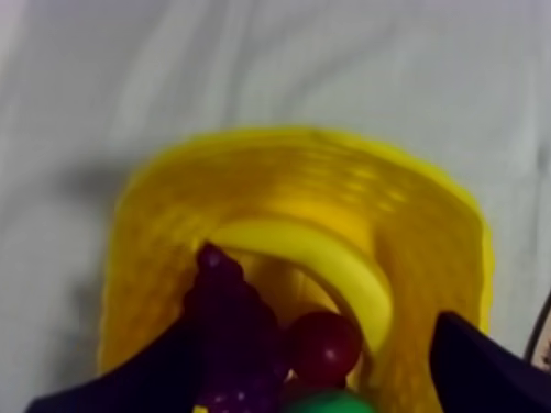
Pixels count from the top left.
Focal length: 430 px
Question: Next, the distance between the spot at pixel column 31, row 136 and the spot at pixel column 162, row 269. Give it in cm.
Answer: Best guess: 22.7 centimeters.

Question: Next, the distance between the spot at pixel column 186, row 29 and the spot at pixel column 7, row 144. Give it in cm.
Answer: Best guess: 21.9 centimeters.

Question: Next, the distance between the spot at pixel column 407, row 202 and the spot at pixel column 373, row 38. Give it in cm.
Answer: Best guess: 17.0 centimeters.

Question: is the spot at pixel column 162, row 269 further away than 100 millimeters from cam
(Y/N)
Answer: Y

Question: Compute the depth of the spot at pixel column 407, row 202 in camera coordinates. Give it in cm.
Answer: About 25.0 centimeters from the camera.

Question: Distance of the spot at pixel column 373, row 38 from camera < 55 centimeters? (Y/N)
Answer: Y

